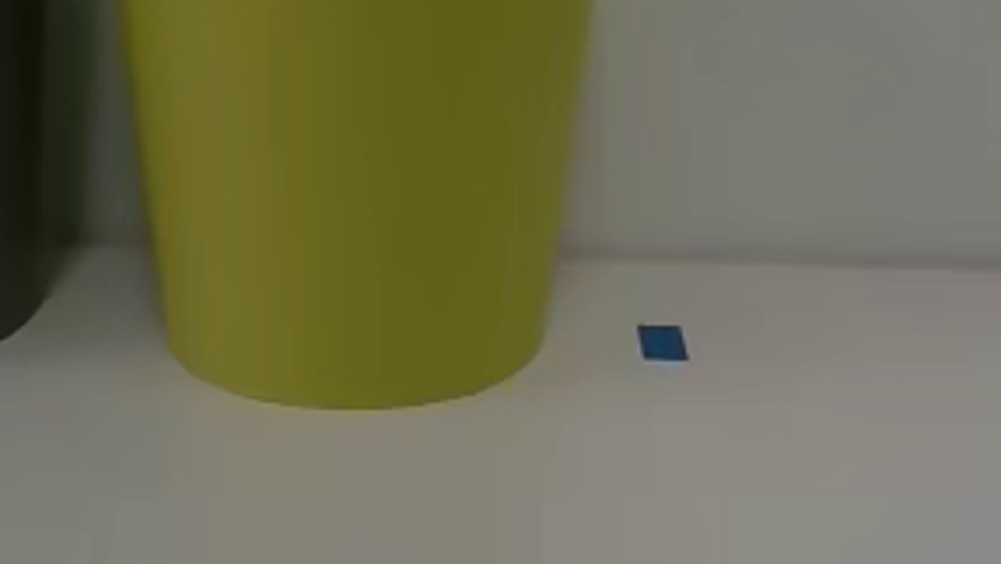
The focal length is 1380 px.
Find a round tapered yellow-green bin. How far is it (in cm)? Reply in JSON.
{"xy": [351, 54], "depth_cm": 45.4}
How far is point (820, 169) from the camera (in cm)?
67.3
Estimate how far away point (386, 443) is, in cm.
49.1
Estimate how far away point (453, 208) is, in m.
0.490
